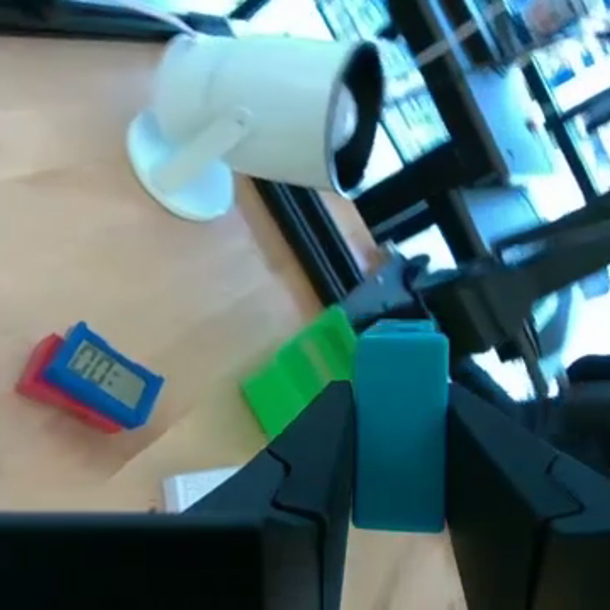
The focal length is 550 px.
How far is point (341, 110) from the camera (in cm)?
38.9
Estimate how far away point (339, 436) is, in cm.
8.0
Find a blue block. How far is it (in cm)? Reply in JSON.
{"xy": [400, 354], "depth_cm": 9.5}
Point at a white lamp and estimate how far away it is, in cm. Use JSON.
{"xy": [265, 100], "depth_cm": 36.7}
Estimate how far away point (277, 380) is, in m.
0.414
